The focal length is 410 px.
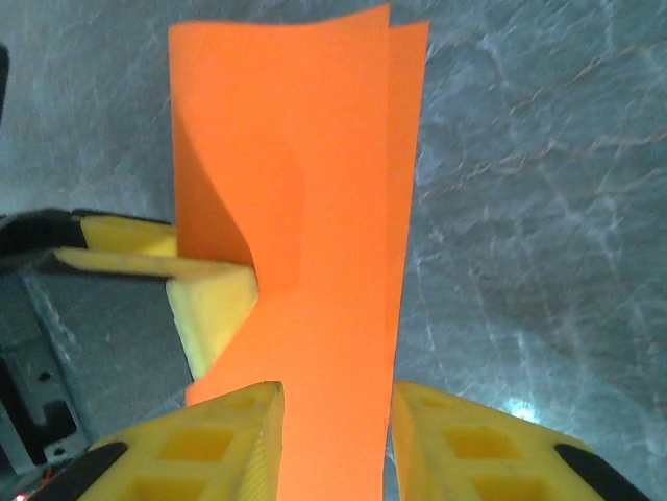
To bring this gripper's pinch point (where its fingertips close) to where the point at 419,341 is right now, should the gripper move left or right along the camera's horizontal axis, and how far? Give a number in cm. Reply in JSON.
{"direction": "right", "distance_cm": 2.6}

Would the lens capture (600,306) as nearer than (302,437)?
Yes

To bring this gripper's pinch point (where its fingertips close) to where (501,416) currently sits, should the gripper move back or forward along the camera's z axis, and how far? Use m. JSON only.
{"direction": "back", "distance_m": 0.021}

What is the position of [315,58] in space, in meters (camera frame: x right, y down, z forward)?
(-0.008, -0.064, 0.137)

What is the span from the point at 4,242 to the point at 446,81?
154mm

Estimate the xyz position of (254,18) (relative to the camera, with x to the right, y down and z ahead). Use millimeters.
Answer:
(-33, -90, 159)

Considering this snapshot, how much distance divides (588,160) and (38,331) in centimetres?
14.8

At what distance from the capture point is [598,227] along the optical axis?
9.7 cm

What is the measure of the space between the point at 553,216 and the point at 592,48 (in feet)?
0.130

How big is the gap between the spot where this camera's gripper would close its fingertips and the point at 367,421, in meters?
0.058

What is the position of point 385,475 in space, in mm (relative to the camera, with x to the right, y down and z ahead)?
(17, 81, 145)

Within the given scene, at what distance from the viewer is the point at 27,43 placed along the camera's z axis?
30.8 cm

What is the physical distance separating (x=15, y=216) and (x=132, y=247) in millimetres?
42

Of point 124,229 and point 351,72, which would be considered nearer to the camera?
point 351,72

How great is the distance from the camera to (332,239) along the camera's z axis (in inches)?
5.56

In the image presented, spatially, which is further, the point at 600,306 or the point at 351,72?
the point at 351,72

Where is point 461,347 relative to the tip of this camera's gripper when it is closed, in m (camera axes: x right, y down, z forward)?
(0.037, -0.005, 0.029)

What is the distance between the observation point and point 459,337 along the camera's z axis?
122 mm

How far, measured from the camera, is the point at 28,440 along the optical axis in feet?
0.380

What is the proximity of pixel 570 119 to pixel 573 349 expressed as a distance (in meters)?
0.057

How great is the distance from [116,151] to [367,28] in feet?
0.596

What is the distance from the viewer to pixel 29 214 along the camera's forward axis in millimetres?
154

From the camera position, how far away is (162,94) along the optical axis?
20.5 cm

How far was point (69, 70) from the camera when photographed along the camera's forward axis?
0.269 meters

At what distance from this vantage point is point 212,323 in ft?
0.428

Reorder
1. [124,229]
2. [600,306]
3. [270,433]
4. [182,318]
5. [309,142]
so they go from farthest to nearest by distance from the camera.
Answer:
[124,229], [309,142], [182,318], [600,306], [270,433]

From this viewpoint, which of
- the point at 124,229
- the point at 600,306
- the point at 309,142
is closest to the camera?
the point at 600,306
